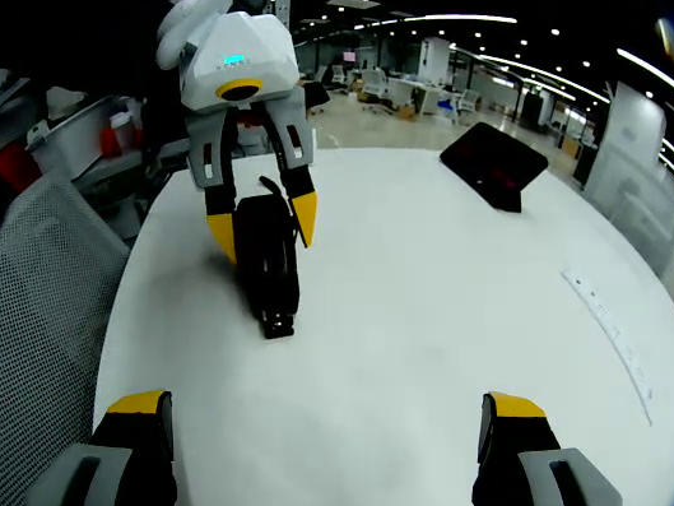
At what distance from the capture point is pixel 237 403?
0.160 metres

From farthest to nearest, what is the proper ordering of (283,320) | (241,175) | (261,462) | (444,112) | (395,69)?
(395,69) > (444,112) > (241,175) > (283,320) > (261,462)

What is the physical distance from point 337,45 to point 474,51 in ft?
9.983

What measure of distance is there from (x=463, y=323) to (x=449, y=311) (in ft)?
0.057

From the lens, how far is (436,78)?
15.382ft

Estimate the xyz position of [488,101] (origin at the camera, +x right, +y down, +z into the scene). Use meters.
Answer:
(3.295, -3.292, 4.490)

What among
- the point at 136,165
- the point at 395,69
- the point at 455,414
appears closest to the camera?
the point at 455,414

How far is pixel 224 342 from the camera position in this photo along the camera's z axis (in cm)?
19.6

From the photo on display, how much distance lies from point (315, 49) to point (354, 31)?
991 mm

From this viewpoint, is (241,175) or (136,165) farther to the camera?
(136,165)

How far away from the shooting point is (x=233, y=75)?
0.122m

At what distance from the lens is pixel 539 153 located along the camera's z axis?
1.205 feet

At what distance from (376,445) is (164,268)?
26.5cm

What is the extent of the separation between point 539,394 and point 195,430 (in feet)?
0.915

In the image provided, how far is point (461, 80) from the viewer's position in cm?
459.6

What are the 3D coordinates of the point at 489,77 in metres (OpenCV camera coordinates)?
(3.318, -3.803, 4.207)

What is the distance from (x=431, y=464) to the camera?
13.2 cm

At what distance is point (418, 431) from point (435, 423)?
0.046 feet

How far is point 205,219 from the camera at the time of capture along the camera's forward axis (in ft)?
1.067

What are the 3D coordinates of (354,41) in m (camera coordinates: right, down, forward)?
(0.442, -4.709, 4.638)

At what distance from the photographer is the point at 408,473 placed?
5.07 inches

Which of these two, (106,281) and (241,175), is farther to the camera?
(241,175)

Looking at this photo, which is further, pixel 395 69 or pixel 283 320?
pixel 395 69
